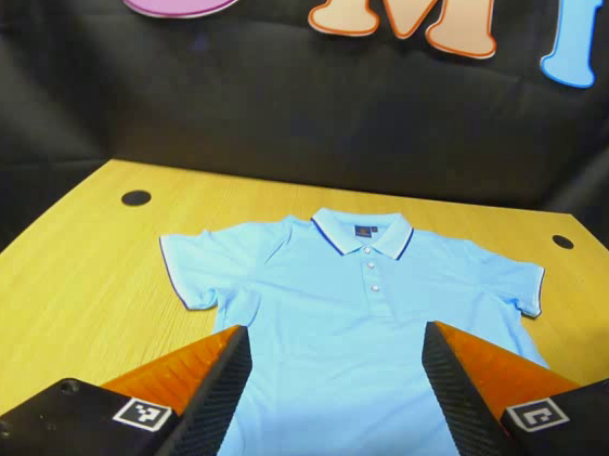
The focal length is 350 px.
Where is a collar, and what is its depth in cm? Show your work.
Pixel: (335, 224)
Opposite edges: (320, 231), (409, 237)
Size in the image = sqrt((409 - 320)^2 + (237 - 231)^2) = 89 px
Actual size: about 14.6 cm
Depth = focal length * actual size / size in the image = 350 * 14.6 / 89 = 57.4 cm
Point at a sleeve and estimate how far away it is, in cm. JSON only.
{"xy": [215, 259], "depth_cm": 42.4}
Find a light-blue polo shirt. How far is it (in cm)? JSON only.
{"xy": [335, 311], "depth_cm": 37.9}
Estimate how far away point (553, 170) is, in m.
0.681
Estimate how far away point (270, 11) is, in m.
0.484
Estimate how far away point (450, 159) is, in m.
0.655
